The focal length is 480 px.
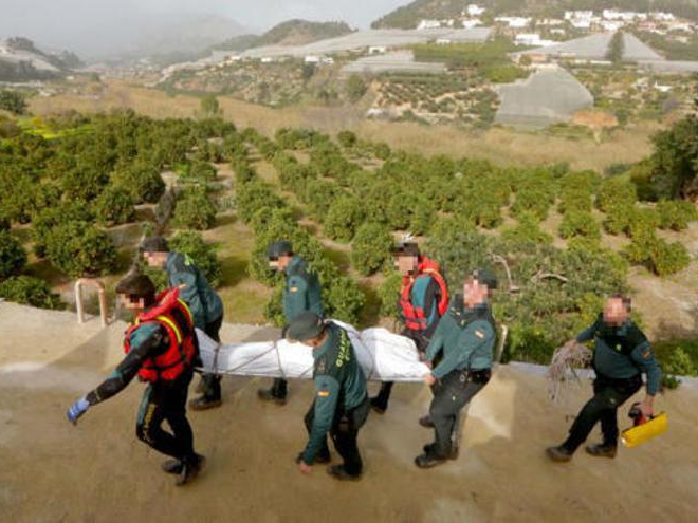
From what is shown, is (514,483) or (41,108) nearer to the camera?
(514,483)

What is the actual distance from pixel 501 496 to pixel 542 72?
67544mm

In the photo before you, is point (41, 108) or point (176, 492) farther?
point (41, 108)

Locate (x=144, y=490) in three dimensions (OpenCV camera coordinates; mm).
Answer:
(-1833, 2052, 4161)

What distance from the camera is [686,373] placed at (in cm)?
800

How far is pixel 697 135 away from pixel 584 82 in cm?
5035

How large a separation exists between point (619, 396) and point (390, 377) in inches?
79.2

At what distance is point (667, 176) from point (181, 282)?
25538 millimetres

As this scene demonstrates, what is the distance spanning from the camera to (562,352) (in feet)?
17.7

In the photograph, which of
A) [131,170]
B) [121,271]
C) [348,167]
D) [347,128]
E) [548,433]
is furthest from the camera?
[347,128]

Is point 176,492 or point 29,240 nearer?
point 176,492

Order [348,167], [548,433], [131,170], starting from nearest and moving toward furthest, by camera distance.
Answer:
1. [548,433]
2. [131,170]
3. [348,167]

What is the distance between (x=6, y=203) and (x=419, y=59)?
75420 millimetres

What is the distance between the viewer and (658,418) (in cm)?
460

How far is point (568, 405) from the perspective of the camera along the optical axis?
239 inches

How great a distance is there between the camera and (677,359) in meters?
8.39

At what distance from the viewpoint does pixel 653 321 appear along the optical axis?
41.7 feet

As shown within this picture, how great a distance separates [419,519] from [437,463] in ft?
2.19

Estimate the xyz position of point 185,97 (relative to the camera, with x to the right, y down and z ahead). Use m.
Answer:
(-17.94, -17.97, 51.34)

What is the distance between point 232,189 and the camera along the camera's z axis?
74.3ft

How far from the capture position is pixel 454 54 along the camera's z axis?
80.9 meters

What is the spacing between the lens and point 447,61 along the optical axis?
76426mm

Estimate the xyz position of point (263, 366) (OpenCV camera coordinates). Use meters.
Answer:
(-0.87, 1.06, 4.81)
